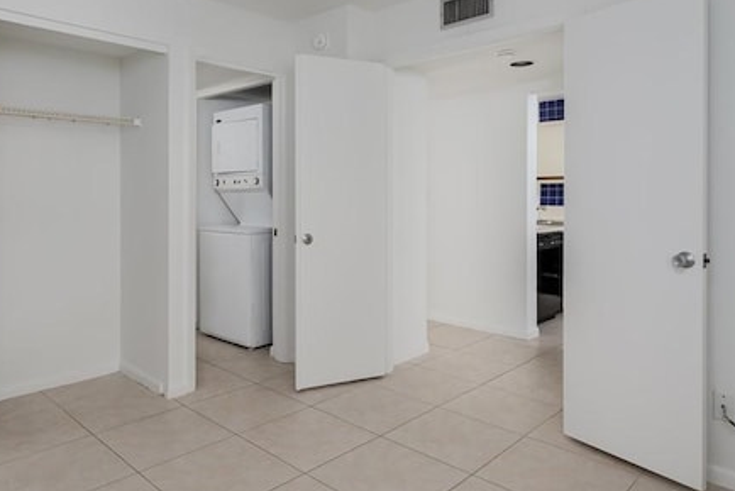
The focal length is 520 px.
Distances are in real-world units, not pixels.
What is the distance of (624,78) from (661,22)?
10.1 inches

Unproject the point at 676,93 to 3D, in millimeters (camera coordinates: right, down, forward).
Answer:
(1291, -644, 2264)

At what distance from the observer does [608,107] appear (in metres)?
2.47

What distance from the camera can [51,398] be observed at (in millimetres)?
3032

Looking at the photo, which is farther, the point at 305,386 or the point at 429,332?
the point at 429,332

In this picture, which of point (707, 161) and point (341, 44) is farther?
point (341, 44)

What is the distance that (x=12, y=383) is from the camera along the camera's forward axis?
3.03 meters

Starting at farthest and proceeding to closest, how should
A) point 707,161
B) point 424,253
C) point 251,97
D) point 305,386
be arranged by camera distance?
point 251,97 > point 424,253 > point 305,386 > point 707,161

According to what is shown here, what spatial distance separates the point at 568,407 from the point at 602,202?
1.03m

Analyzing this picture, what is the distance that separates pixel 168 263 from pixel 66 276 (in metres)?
0.76

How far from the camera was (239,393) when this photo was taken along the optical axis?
3226 mm

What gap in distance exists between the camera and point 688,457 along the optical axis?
2305 mm

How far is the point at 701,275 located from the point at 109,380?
3.38m

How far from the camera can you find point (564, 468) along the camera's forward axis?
97.3 inches

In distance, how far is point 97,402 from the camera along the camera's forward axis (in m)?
3.02

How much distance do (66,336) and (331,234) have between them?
6.05 feet

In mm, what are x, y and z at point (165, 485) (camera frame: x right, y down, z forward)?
(-862, 1009, 2188)

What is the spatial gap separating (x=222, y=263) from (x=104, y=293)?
103cm

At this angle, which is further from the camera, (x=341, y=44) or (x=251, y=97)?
(x=251, y=97)

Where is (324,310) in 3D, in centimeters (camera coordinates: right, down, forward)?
(-29, 41, 331)

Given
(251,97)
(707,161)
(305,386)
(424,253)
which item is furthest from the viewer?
(251,97)

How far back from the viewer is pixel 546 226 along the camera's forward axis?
5.38m

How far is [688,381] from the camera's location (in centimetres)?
231
